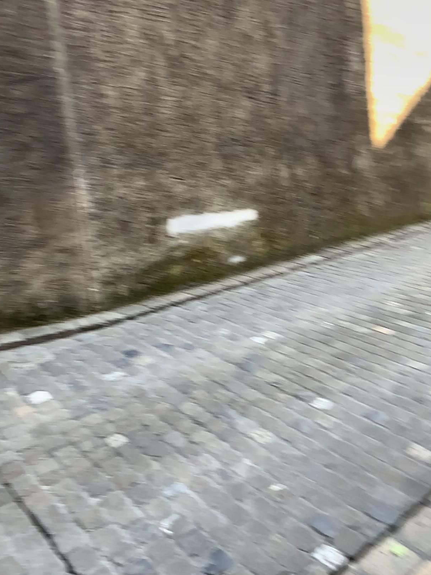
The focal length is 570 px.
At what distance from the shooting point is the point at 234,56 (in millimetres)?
4182

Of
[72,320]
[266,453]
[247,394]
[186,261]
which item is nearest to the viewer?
[266,453]

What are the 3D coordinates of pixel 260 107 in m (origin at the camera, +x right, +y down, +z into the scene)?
(0.36, -1.44, 4.47)

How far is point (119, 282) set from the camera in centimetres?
372

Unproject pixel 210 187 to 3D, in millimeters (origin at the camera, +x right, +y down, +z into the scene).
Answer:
(-38, -747, 4192)

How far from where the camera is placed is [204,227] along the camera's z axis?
4.19 m

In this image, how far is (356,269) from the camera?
482 centimetres

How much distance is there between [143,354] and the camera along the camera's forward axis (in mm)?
3124

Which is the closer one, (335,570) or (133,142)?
(335,570)

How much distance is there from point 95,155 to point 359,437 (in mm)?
2227

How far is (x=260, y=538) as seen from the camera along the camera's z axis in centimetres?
186

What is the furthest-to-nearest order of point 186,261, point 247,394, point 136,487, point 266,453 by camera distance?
point 186,261 → point 247,394 → point 266,453 → point 136,487

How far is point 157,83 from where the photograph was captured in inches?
146

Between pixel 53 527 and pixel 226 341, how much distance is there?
5.37ft

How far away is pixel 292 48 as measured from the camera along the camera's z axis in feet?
15.3

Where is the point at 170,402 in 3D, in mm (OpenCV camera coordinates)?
(-209, 532, 2644)

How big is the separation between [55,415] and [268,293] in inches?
82.4

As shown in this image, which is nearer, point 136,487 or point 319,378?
point 136,487

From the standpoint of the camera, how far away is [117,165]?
3.57m

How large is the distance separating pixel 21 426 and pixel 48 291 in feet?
3.78

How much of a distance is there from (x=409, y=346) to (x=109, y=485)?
1.97 meters

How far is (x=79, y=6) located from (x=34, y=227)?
1313 mm

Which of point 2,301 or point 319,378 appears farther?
point 2,301
